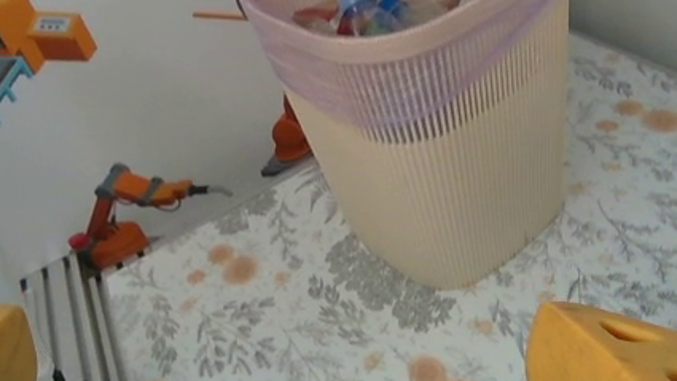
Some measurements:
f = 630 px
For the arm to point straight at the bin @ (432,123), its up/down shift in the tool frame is 14 centimetres down.
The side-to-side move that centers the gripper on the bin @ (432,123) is 11 centimetres right.
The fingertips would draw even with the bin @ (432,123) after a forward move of 34 centimetres.
